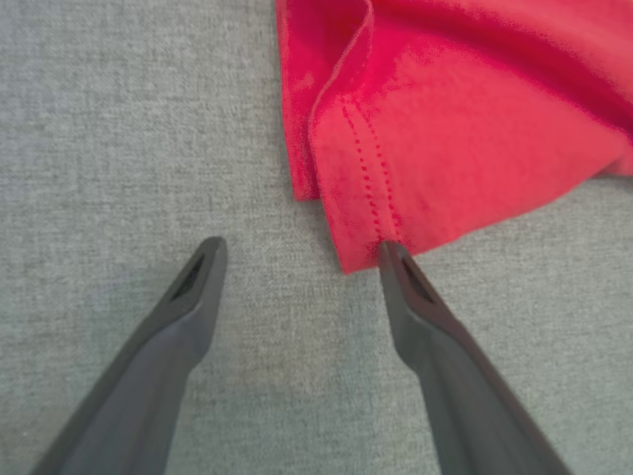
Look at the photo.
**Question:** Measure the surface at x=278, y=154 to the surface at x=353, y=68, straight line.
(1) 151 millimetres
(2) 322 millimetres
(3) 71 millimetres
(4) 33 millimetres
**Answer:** (4)

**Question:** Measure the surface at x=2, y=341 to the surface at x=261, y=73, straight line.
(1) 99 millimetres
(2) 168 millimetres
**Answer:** (1)

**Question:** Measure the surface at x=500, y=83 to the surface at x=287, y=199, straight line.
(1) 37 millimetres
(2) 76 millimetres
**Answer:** (2)

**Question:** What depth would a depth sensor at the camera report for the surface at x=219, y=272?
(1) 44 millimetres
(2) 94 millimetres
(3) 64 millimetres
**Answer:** (2)

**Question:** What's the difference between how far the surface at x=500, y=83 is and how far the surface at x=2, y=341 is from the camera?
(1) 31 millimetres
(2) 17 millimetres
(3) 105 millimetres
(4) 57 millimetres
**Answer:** (1)

